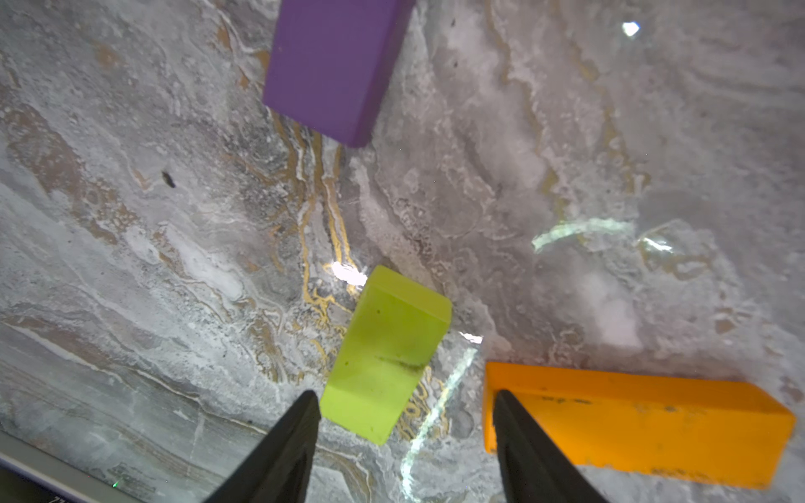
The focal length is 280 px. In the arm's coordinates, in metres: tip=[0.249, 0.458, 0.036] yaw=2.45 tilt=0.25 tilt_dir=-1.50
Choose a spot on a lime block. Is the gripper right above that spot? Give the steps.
Lime block: at (388, 353)
Spot straight below the gripper: (407, 393)
Offset right in the picture ≈ -0.006 m
Offset up in the picture ≈ 0.016 m
Picture right, in the arm's axes = (cos(yaw), sin(yaw)) = (cos(2.45), sin(2.45)) = (-0.770, 0.638)
Picture up, in the arm's axes = (-sin(yaw), cos(yaw)) = (-0.638, -0.770)
Move = offset right · picture right + offset up · picture up = -0.006 · (-0.770, 0.638) + 0.016 · (-0.638, -0.770) = (-0.006, -0.016) m
New position = tip + move = (0.249, 0.458) + (-0.006, -0.016) = (0.243, 0.442) m
Distance to move = √((-0.006)² + (-0.016)²) = 0.017 m
Lined up (within 0.02 m)? 0.017 < 0.02, so yes
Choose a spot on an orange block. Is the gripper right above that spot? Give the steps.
Orange block: at (631, 427)
Spot straight below the gripper: (407, 393)
Offset right in the picture ≈ 0.073 m
Offset up in the picture ≈ -0.002 m
Picture right, in the arm's axes = (cos(yaw), sin(yaw)) = (cos(2.45), sin(2.45)) = (-0.770, 0.638)
Picture up, in the arm's axes = (-sin(yaw), cos(yaw)) = (-0.638, -0.770)
Move = offset right · picture right + offset up · picture up = 0.073 · (-0.770, 0.638) + (-0.002) · (-0.638, -0.770) = (-0.055, 0.048) m
New position = tip + move = (0.249, 0.458) + (-0.055, 0.048) = (0.194, 0.506) m
Distance to move = √((-0.055)² + 0.048²) = 0.073 m
Lined up (within 0.02 m)? 0.073 ≥ 0.02, so no
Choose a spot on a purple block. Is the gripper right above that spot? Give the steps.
Purple block: at (330, 65)
Spot straight below the gripper: (407, 393)
Offset right in the picture ≈ -0.021 m
Offset up in the picture ≈ 0.097 m
Picture right, in the arm's axes = (cos(yaw), sin(yaw)) = (cos(2.45), sin(2.45)) = (-0.770, 0.638)
Picture up, in the arm's axes = (-sin(yaw), cos(yaw)) = (-0.638, -0.770)
Move = offset right · picture right + offset up · picture up = -0.021 · (-0.770, 0.638) + 0.097 · (-0.638, -0.770) = (-0.046, -0.088) m
New position = tip + move = (0.249, 0.458) + (-0.046, -0.088) = (0.203, 0.370) m
Distance to move = √((-0.046)² + (-0.088)²) = 0.099 m
Lined up (within 0.02 m)? 0.099 ≥ 0.02, so no
